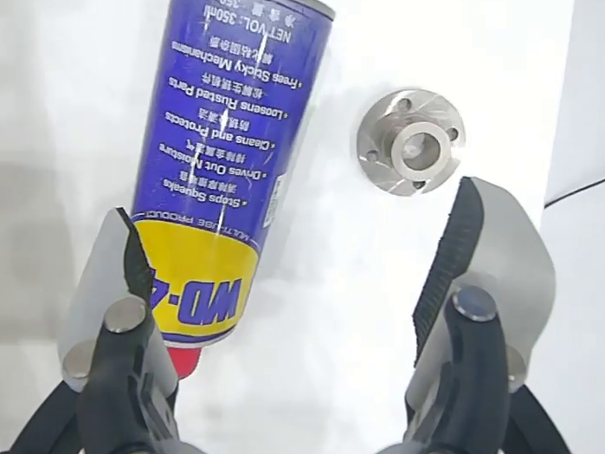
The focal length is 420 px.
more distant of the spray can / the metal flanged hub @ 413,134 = The metal flanged hub
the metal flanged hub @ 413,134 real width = 6 centimetres
